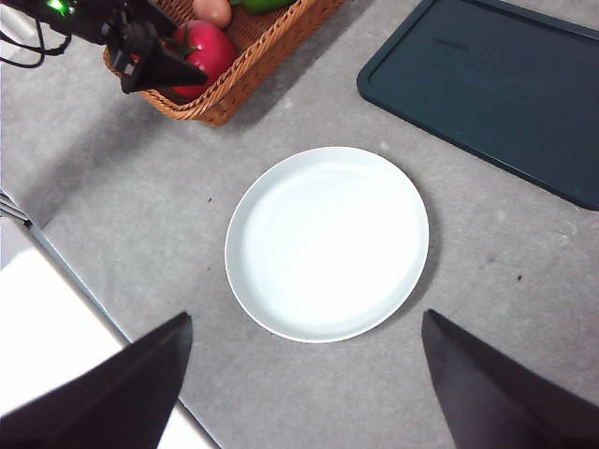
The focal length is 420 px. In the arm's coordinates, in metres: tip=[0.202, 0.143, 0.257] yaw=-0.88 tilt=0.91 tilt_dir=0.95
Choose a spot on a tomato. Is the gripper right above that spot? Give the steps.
Tomato: pixel (200, 41)
Spot straight below the gripper: (401, 404)
Offset right in the image ≈ -0.166 m
Offset up in the image ≈ 0.354 m
Image right, in the arm's axes = (cos(yaw), sin(yaw)) = (cos(-0.88), sin(-0.88)) = (0.637, -0.771)
Image up, in the arm's axes = (-sin(yaw), cos(yaw)) = (0.771, 0.637)
Move = offset right × image right + offset up × image up = -0.166 × (0.637, -0.771) + 0.354 × (0.771, 0.637) = (0.167, 0.353) m
Target = tip + move = (0.202, 0.143) + (0.167, 0.353) = (0.369, 0.496) m
Distance to move = √(0.167² + 0.353²) = 0.391 m
Lined up (within 0.02 m)? 0.391 ≥ 0.02, so no
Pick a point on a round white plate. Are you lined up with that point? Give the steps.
Round white plate: pixel (328, 243)
Spot straight below the gripper: (401, 404)
Offset right in the image ≈ -0.051 m
Offset up in the image ≈ 0.134 m
Image right, in the arm's axes = (cos(yaw), sin(yaw)) = (cos(-0.88), sin(-0.88)) = (0.637, -0.771)
Image up, in the arm's axes = (-sin(yaw), cos(yaw)) = (0.771, 0.637)
Move = offset right × image right + offset up × image up = -0.051 × (0.637, -0.771) + 0.134 × (0.771, 0.637) = (0.071, 0.125) m
Target = tip + move = (0.202, 0.143) + (0.071, 0.125) = (0.273, 0.268) m
Distance to move = √(0.071² + 0.125²) = 0.144 m
Lined up (within 0.02 m)? 0.144 ≥ 0.02, so no
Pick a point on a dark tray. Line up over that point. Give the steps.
Dark tray: pixel (498, 77)
Spot straight below the gripper: (401, 404)
Offset right in the image ≈ 0.121 m
Offset up in the image ≈ 0.283 m
Image right, in the arm's axes = (cos(yaw), sin(yaw)) = (cos(-0.88), sin(-0.88)) = (0.637, -0.771)
Image up, in the arm's axes = (-sin(yaw), cos(yaw)) = (0.771, 0.637)
Move = offset right × image right + offset up × image up = 0.121 × (0.637, -0.771) + 0.283 × (0.771, 0.637) = (0.295, 0.087) m
Target = tip + move = (0.202, 0.143) + (0.295, 0.087) = (0.497, 0.230) m
Distance to move = √(0.295² + 0.087²) = 0.308 m
Lined up before moving (within 0.02 m)? 0.308 ≥ 0.02, so no
